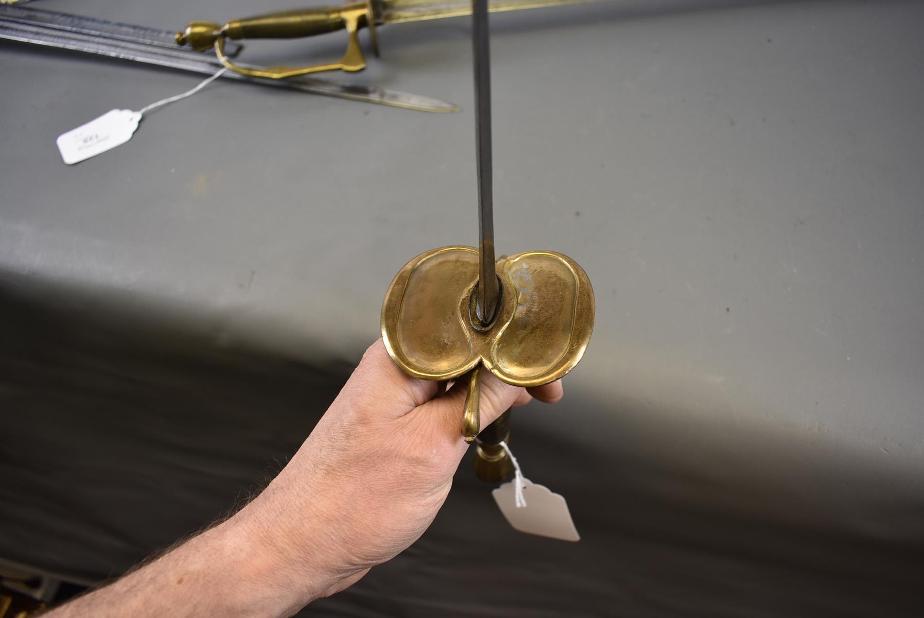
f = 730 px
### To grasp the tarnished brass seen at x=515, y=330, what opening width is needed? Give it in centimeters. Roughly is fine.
About 8 centimeters.

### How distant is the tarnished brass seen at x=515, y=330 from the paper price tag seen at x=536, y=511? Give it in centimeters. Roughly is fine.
About 14 centimeters.

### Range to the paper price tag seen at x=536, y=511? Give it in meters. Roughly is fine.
About 0.37 meters.

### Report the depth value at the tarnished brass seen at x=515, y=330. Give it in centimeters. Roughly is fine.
About 26 centimeters.

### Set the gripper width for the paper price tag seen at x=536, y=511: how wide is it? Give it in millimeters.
About 25 millimeters.

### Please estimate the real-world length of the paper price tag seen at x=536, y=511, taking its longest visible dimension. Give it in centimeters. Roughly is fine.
About 5 centimeters.

